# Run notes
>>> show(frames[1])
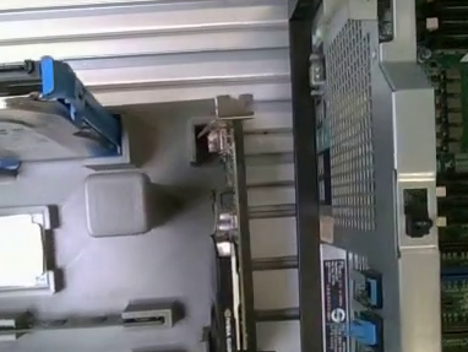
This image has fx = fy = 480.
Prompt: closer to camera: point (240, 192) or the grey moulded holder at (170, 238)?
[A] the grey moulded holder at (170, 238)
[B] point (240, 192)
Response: B

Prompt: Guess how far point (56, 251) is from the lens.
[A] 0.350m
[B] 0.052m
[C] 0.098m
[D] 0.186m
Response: A

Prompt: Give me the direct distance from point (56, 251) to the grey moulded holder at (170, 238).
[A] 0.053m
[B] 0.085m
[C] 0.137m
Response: B

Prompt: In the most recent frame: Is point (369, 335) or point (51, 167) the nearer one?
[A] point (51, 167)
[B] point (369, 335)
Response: B

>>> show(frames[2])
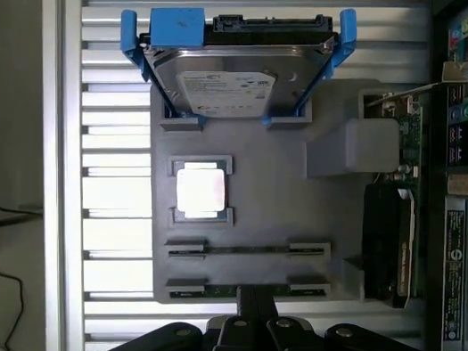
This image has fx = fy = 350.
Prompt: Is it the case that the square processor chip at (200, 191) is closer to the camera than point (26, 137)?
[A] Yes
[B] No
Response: A

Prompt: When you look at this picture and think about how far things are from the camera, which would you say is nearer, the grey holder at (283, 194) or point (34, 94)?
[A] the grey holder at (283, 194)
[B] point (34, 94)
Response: A

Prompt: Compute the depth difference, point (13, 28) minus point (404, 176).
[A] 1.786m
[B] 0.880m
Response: B

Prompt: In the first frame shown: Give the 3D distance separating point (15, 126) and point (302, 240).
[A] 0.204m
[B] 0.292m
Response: A

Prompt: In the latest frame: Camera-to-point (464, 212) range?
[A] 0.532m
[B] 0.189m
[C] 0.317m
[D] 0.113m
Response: C

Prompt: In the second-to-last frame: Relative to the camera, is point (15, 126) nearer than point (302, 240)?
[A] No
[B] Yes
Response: B

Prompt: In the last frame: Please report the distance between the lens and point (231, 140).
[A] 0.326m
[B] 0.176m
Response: A

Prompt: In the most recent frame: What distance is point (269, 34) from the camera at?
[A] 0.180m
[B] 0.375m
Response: A

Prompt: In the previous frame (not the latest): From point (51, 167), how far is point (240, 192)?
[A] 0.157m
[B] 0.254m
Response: A

